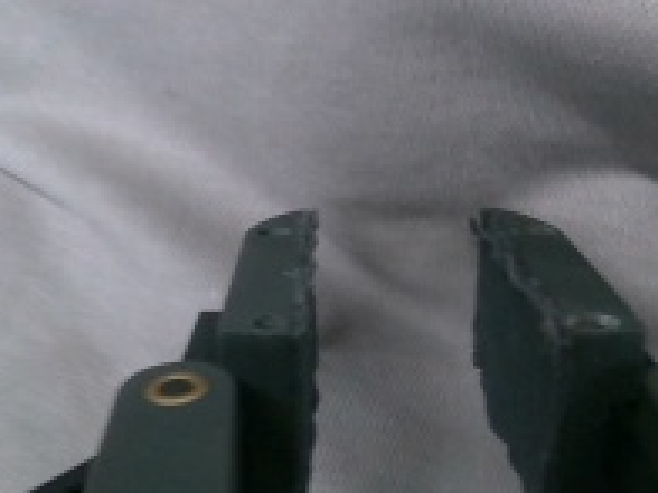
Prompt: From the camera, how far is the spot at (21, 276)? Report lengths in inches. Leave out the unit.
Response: 5.4

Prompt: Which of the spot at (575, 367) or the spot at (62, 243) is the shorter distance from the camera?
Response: spot at (575, 367)

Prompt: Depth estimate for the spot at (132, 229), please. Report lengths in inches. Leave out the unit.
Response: 5.0

